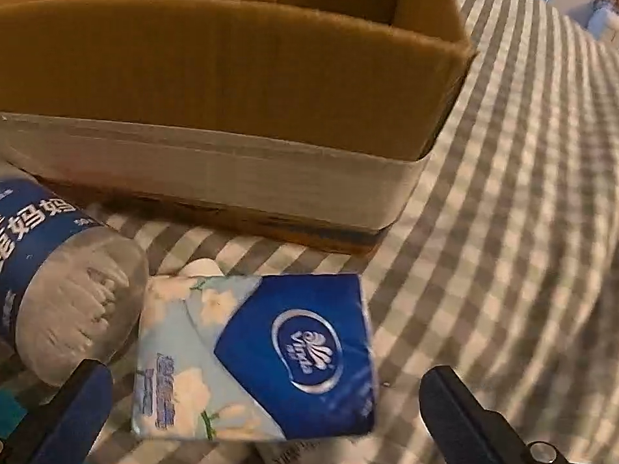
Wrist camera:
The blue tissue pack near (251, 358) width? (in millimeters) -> 70 mm
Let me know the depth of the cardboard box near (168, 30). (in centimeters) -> 9.3 cm
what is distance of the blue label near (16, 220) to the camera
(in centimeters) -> 11.5 cm
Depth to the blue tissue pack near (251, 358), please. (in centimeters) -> 11.3 cm
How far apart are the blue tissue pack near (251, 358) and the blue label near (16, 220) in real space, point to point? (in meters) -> 0.090 m
